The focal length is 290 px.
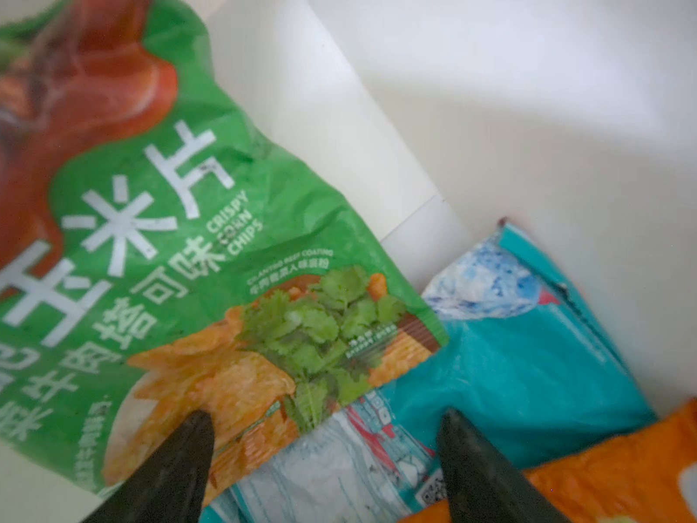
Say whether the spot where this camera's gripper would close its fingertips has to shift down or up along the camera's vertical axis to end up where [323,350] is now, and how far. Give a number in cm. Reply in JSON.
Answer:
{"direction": "up", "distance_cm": 2.5}

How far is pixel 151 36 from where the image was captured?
5.7cm

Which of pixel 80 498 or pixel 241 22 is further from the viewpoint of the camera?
pixel 80 498

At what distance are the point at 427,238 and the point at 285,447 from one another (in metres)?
0.08

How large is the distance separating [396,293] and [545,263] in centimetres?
4.1

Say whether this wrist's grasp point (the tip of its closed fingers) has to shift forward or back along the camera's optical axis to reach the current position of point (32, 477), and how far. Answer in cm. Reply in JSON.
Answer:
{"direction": "forward", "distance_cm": 2.0}

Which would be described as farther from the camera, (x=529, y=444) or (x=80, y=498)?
(x=80, y=498)

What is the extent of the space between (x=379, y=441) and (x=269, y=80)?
112mm

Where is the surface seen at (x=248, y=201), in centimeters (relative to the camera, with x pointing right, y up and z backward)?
(-2.4, 1.3, -6.7)

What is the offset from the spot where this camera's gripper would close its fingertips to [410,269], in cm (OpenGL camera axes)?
(2.7, 4.8, -0.3)

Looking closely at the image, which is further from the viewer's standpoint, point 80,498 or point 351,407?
point 80,498

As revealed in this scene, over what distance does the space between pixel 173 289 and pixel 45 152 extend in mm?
33

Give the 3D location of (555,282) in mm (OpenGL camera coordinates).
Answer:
(56, -5, -84)

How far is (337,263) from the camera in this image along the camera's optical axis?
8.2cm

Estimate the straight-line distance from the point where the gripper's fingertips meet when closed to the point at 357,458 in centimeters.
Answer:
1.4

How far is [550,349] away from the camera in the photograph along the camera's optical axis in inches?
3.38

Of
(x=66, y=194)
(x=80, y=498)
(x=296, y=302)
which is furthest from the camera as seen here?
(x=80, y=498)

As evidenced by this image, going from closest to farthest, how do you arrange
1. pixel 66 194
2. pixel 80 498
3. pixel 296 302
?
pixel 66 194 < pixel 296 302 < pixel 80 498

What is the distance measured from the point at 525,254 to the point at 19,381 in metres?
0.12

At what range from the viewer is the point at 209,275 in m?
0.07

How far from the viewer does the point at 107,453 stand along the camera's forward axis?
0.07m

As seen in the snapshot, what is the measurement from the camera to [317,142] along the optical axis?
0.09m

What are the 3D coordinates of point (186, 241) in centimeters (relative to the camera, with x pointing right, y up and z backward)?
(-3.6, 0.4, -6.2)

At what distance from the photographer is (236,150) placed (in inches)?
2.56

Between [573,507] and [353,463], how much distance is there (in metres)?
0.06

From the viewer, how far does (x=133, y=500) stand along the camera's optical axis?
58 mm

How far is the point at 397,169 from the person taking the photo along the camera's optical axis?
93mm
